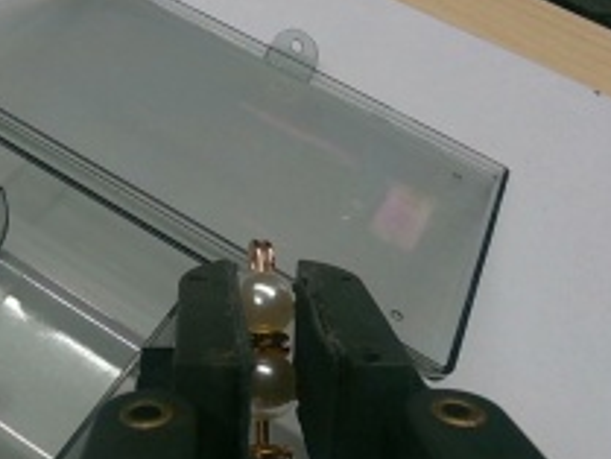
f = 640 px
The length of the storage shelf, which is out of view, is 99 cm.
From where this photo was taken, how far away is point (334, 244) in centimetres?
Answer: 21.1 cm
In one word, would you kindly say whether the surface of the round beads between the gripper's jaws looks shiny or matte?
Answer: Shiny
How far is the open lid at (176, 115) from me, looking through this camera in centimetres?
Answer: 22.9 cm
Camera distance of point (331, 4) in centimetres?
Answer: 29.3 cm
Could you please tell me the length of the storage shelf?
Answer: It is 99 cm.
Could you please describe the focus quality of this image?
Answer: The image is somewhat soft and grainy, with fine details slightly blurred.
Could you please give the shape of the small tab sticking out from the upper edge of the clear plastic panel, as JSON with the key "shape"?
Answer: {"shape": "rounded"}
